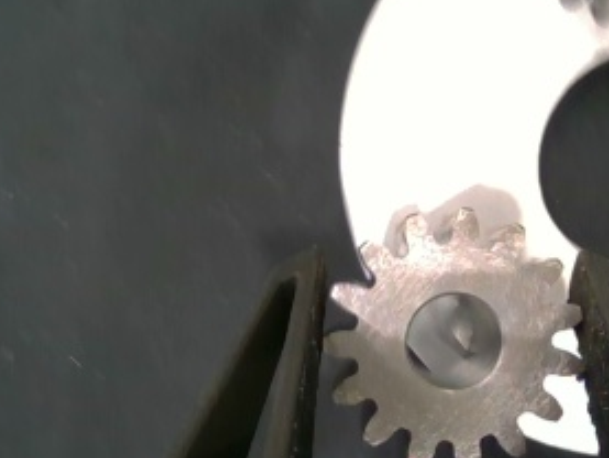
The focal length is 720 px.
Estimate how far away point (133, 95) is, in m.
0.168
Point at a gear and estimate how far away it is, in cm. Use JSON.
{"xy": [462, 309], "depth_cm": 11.5}
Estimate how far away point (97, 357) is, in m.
0.173
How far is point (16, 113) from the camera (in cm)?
16.7
